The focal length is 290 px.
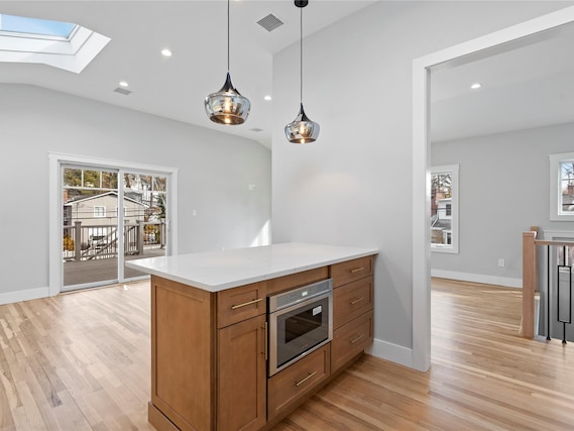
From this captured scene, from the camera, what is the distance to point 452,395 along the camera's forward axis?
1957 millimetres

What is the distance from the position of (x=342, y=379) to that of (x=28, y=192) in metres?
4.68

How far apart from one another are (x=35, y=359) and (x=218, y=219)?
416cm

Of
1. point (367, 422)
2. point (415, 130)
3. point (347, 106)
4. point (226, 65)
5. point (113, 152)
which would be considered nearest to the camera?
point (367, 422)

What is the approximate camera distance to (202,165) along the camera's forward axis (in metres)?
6.07

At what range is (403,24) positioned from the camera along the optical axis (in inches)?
93.3

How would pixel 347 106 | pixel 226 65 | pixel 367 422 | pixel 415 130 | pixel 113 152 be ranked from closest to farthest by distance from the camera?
1. pixel 367 422
2. pixel 415 130
3. pixel 347 106
4. pixel 226 65
5. pixel 113 152

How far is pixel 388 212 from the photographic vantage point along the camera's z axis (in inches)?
96.4

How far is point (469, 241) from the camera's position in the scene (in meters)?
5.51

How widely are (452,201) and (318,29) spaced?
171 inches

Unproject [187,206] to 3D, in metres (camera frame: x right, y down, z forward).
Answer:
(-1.98, -0.18, 5.79)

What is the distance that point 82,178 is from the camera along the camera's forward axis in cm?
461

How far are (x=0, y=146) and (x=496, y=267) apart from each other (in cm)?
780

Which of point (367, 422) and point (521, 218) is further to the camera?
point (521, 218)

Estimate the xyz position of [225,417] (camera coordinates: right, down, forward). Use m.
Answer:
(-0.28, 0.92, 1.35)

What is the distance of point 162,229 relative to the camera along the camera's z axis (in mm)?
5594

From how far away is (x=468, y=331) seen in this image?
9.95 ft

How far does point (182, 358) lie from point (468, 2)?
288cm

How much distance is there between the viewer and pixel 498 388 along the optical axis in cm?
203

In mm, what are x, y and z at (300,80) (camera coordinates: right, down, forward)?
(132, -1398, 3045)

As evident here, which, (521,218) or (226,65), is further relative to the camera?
(521,218)

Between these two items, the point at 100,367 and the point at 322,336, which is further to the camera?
the point at 100,367

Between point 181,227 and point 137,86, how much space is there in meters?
2.57
